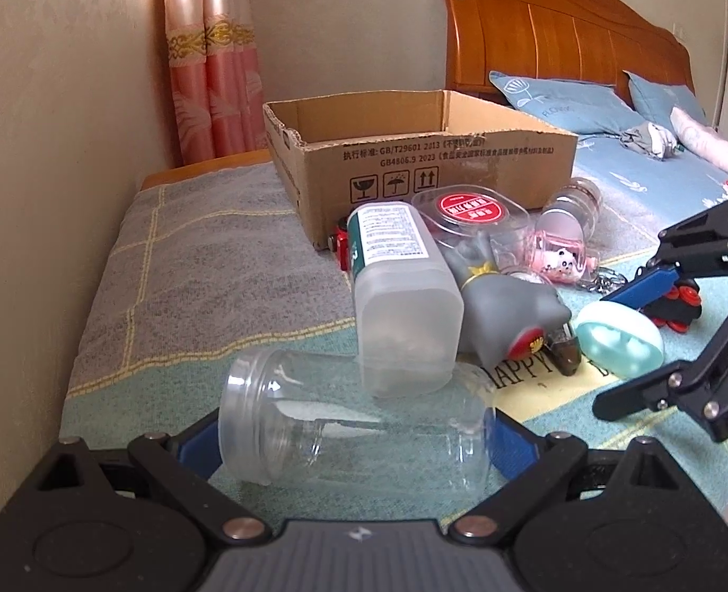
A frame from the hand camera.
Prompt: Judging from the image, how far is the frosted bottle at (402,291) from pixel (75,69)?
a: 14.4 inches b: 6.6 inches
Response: a

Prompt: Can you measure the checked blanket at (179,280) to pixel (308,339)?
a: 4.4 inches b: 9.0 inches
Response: a

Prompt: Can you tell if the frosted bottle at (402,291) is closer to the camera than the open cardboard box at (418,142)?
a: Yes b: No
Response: a

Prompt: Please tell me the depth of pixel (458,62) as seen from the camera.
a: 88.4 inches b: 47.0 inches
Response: b

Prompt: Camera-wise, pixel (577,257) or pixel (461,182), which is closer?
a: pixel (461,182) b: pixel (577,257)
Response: b

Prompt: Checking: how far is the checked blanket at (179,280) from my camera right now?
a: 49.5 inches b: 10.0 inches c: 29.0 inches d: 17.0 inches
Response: b

